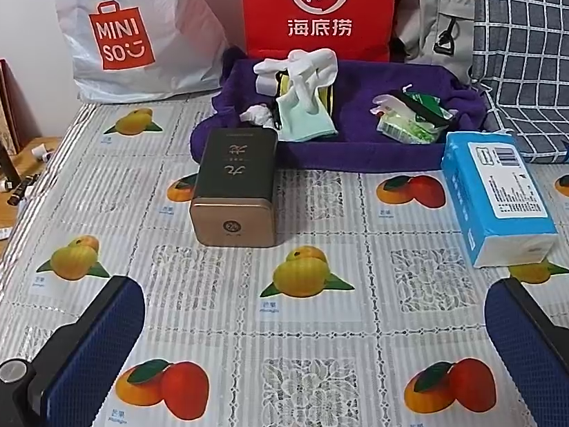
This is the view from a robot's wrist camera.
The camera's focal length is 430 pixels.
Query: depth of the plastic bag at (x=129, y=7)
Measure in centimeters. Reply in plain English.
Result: In camera coordinates, the plastic bag at (x=129, y=7) has a depth of 48.9 cm.
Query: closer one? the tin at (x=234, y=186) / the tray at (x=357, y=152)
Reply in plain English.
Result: Between the tray at (x=357, y=152) and the tin at (x=234, y=186), the nearer to the camera turns out to be the tin.
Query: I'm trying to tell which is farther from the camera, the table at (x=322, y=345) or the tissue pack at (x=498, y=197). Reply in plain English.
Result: Of the table at (x=322, y=345) and the tissue pack at (x=498, y=197), the more remote from the camera is the tissue pack.
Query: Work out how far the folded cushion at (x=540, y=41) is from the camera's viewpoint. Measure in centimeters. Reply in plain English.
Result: The distance between the lens and the folded cushion at (x=540, y=41) is 58.5 cm.
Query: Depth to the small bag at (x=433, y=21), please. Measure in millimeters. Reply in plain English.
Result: Along the camera's viewing axis, the small bag at (x=433, y=21) is 637 mm out.
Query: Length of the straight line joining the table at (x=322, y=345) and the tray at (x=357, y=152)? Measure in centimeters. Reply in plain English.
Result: In the real scene, the table at (x=322, y=345) and the tray at (x=357, y=152) are separated by 23.4 cm, point to point.
